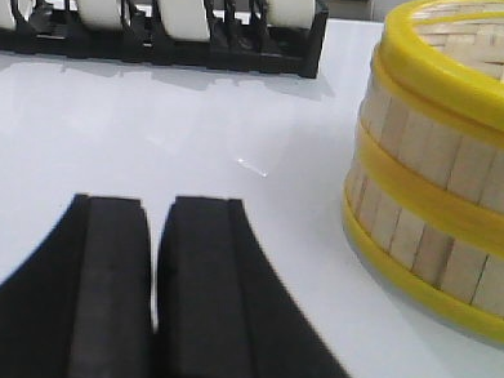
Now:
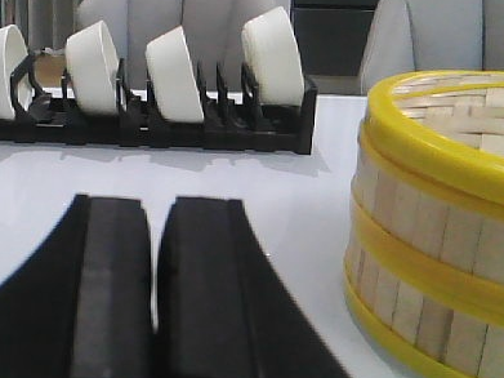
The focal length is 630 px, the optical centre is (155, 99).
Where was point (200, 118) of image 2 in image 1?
[205, 36]
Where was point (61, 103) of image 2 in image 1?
[62, 15]
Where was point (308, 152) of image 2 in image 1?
[314, 76]
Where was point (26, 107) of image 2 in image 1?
[26, 17]
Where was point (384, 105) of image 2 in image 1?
[403, 30]
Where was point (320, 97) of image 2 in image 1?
[330, 20]
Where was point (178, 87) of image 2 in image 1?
[184, 3]
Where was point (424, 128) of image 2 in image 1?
[444, 56]
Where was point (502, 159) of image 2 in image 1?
out of view
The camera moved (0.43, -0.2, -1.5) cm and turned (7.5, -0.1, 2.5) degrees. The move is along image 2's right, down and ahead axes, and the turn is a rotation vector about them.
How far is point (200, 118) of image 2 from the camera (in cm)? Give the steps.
Same point in image 1: (205, 36)
Lens distortion: small
Corrected for the turn = (205, 36) rotated by (-7.5, 0.1, -2.5) degrees = (205, 117)
Parallax in x = 205 − 200 = 5 px, too small to triangulate
Depth by eye ≈ 70.9 cm
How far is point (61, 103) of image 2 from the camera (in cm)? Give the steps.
Same point in image 1: (62, 15)
Lens distortion: small
Corrected for the turn = (62, 15) rotated by (-7.5, 0.1, -2.5) degrees = (62, 102)
Parallax in x = 62 − 61 = 1 px, too small to triangulate
Depth by eye ≈ 81.2 cm
